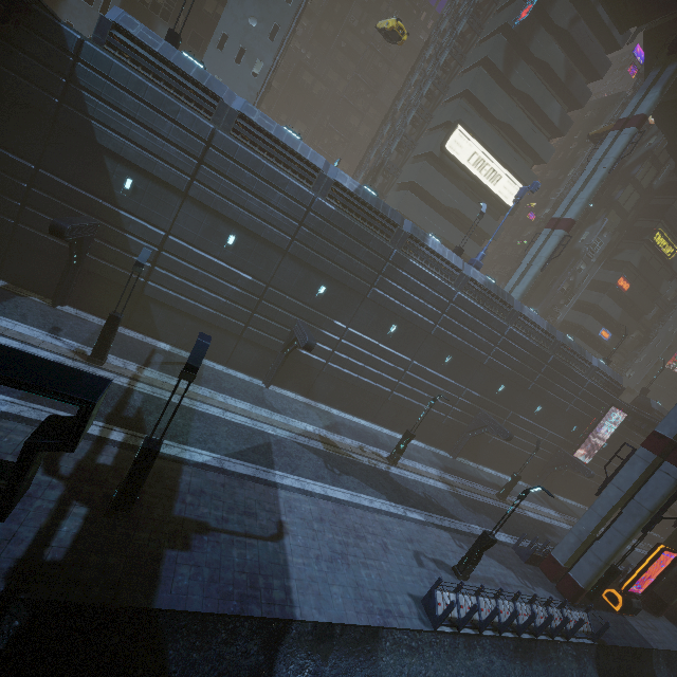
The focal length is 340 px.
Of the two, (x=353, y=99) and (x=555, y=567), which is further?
(x=353, y=99)

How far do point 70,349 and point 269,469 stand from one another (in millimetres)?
10355

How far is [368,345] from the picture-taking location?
78.5ft

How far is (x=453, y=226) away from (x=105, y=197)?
30072mm

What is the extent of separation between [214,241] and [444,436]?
2376 cm

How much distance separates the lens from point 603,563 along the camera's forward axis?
17688 millimetres

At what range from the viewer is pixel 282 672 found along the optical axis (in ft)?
29.9

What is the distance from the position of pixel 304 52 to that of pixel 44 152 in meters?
47.4

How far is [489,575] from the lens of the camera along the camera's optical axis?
653 inches

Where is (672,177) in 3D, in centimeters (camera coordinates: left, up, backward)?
(-4042, 1954, -4100)

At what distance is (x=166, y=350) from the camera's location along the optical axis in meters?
19.6

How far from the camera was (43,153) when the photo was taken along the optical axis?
1605 centimetres

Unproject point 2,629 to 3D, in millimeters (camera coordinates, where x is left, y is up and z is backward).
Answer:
(6794, -5895, -6848)

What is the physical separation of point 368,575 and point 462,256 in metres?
33.9

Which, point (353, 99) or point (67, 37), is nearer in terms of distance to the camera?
point (67, 37)

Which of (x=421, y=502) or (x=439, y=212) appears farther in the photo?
(x=439, y=212)

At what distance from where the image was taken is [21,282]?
57.1 feet

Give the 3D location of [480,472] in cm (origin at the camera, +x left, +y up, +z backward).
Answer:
(-1265, -1190, -3009)

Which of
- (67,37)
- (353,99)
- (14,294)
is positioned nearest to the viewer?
(67,37)

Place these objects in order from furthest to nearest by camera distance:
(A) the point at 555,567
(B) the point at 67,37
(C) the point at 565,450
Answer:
(C) the point at 565,450 > (A) the point at 555,567 > (B) the point at 67,37

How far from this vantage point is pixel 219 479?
12.9 meters

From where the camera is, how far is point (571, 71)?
32.7 metres

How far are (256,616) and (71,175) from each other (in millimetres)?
20164
